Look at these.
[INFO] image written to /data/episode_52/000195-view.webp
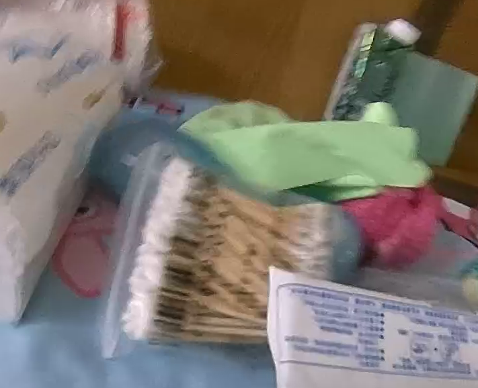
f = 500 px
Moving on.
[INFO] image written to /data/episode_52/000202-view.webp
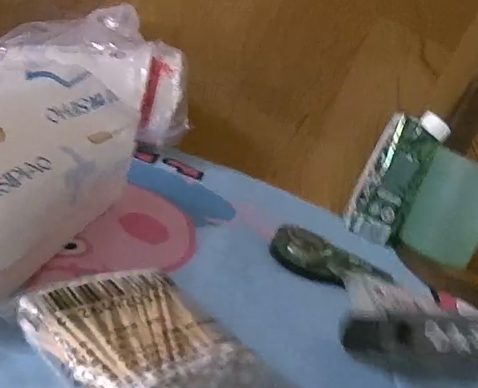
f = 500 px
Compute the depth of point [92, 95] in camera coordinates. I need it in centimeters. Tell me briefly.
The camera depth at point [92, 95] is 26.1 cm.

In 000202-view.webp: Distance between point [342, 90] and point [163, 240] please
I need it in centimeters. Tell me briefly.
The distance of point [342, 90] from point [163, 240] is about 28.9 cm.

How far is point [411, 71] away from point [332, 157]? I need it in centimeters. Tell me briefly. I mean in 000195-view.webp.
As the crow flies, point [411, 71] to point [332, 157] is 25.6 cm.

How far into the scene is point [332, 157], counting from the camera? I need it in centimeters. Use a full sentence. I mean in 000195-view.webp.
From where the picture was taken, point [332, 157] is about 23.7 cm away.

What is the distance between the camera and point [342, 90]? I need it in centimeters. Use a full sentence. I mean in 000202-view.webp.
The estimated depth of point [342, 90] from the camera is 49.4 cm.

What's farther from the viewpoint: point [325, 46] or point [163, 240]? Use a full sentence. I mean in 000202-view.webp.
Measured from the camera, the farther of point [325, 46] and point [163, 240] is point [325, 46].

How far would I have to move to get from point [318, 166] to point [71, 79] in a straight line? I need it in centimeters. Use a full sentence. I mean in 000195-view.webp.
The segment joining point [318, 166] and point [71, 79] has a length of 13.3 cm.

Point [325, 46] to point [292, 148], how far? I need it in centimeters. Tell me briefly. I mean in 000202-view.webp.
distance from point [325, 46] to point [292, 148] is roughly 11.1 cm

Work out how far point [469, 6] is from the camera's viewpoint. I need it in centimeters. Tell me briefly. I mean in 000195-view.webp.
Point [469, 6] is at a depth of 46.3 cm.

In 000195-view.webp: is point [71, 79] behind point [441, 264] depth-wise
Nope.

